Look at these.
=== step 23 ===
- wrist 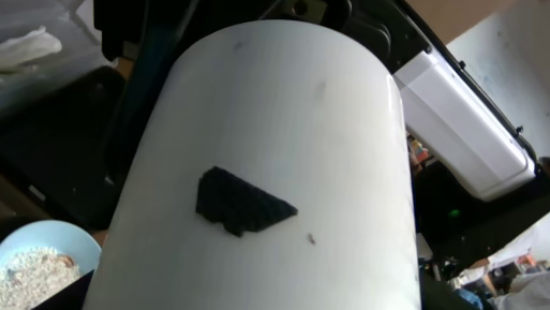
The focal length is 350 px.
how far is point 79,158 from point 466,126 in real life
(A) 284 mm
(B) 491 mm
B
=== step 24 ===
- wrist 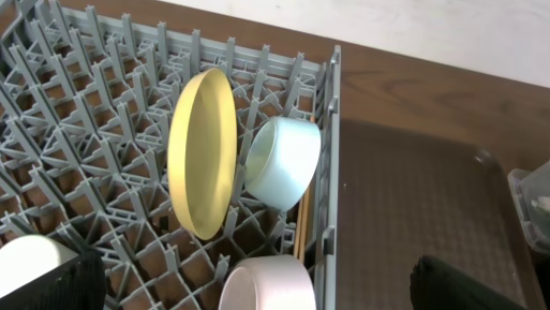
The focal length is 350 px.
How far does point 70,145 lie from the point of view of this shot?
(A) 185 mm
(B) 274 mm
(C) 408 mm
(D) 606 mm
C
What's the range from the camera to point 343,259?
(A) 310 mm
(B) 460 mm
B
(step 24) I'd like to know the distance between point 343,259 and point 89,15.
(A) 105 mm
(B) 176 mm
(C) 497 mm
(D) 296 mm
C
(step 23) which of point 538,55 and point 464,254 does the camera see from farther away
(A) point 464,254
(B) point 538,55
B
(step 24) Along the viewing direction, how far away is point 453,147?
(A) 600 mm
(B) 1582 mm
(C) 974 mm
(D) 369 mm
A
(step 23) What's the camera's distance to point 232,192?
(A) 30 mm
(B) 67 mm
B
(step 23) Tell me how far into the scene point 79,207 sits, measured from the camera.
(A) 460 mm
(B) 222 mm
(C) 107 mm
A
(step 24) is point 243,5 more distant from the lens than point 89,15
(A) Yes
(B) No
A
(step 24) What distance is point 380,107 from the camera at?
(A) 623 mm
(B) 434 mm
A
